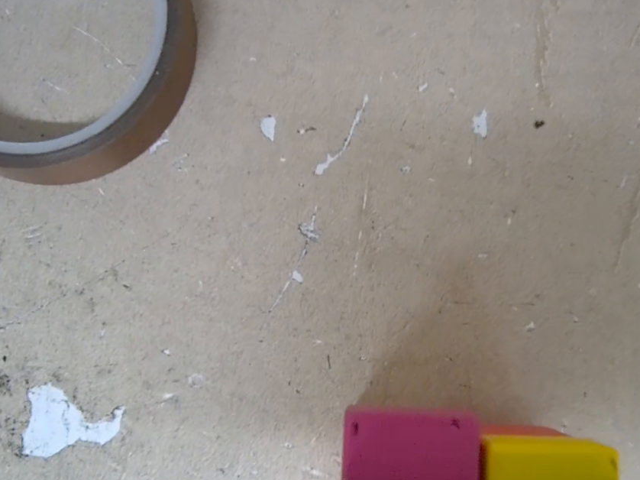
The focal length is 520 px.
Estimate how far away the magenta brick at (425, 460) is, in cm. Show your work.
Real size ≈ 2.8 cm
Edges: (343, 457), (479, 462)
Size in the image = √((479 − 343)² + (462 − 457)²) = 136 px
Depth = focal length × real size ÷ size in the image = 520 × 2.8 ÷ 136 = 10.7 cm
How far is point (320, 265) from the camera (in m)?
0.17
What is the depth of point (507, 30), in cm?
18.0
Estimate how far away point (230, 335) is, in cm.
16.7
